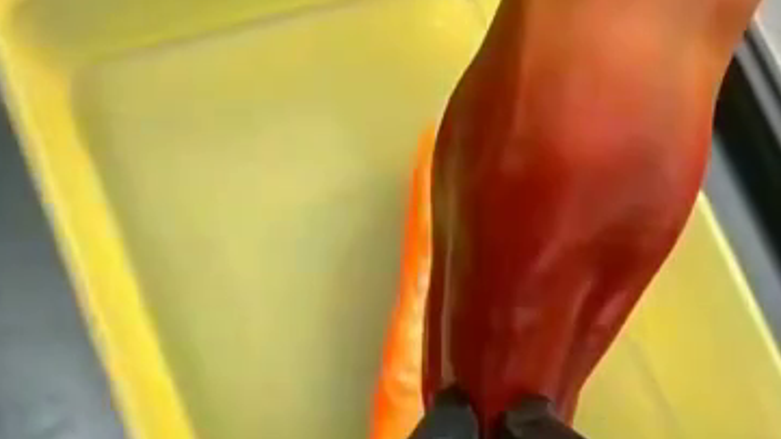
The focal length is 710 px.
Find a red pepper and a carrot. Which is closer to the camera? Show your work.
Red pepper: pixel (572, 150), depth: about 9.8 cm
Carrot: pixel (399, 405), depth: about 23.2 cm
Comparison: 9.8 < 23.2
Answer: red pepper
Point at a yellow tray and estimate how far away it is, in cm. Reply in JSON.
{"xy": [230, 59], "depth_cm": 27.0}
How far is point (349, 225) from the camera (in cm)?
26.7
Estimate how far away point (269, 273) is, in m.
0.256
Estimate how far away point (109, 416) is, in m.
0.235
